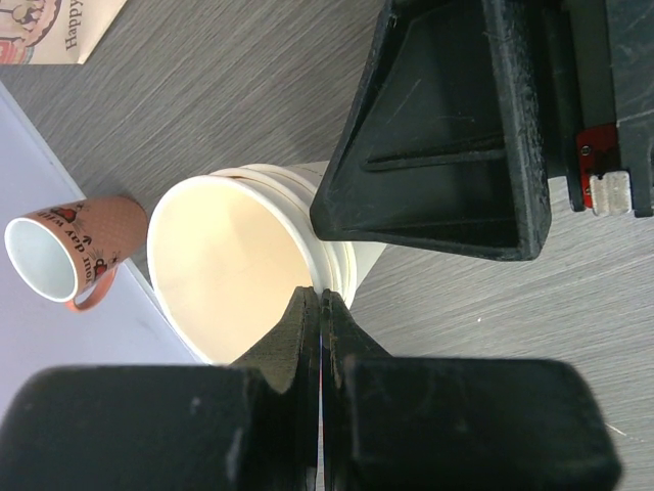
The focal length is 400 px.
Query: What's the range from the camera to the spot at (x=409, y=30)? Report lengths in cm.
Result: Roughly 9.7 cm from the viewpoint.
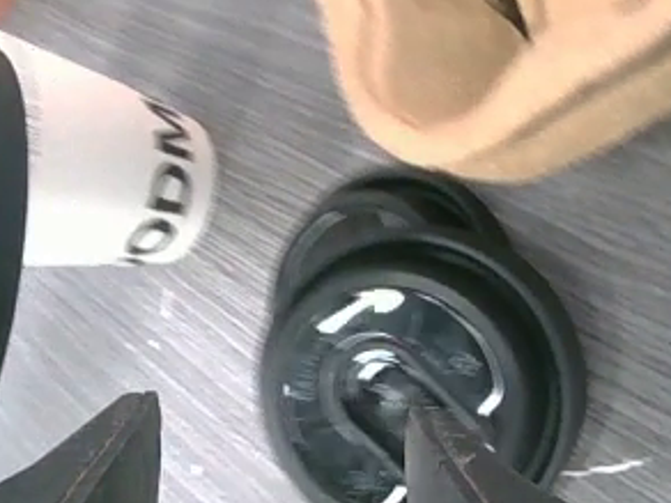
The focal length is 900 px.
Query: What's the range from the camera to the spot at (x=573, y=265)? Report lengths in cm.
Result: Roughly 25.0 cm from the viewpoint.
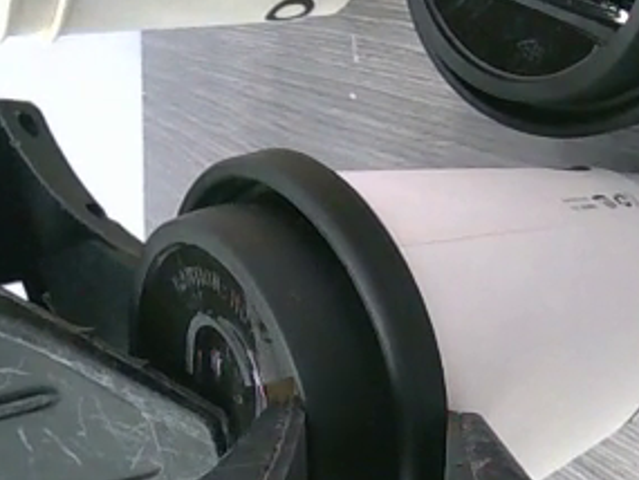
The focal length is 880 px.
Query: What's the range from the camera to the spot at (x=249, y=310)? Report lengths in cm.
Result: Roughly 14.7 cm from the viewpoint.
